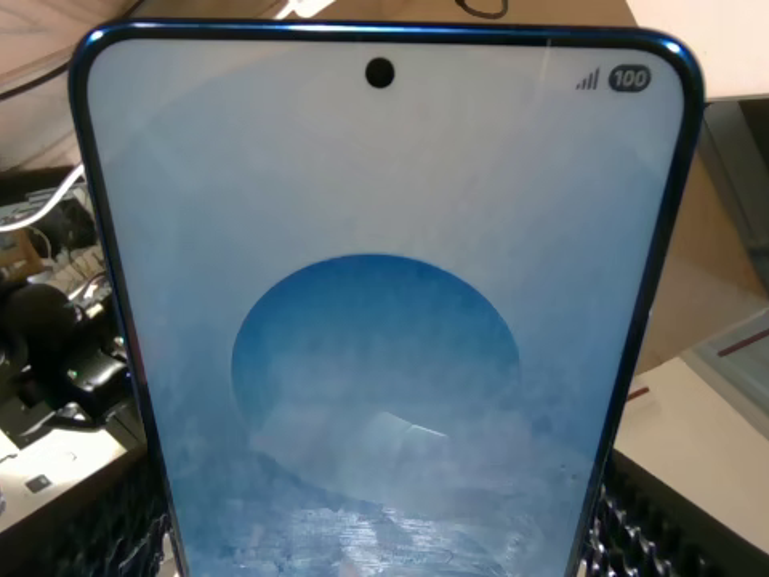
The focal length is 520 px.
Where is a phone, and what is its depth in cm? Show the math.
Pixel: (386, 191)
Edges: (116, 297), (651, 300)
Size in the image = sqrt((651 - 116)**2 + (300 - 297)**2) = 535 px
Actual size ~ 7.6 cm
Distance = focal length * actual size / size in the image = 520 * 7.6 / 535 = 7.4 cm
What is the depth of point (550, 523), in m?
0.090
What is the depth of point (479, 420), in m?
0.081
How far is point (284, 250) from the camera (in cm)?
7.1
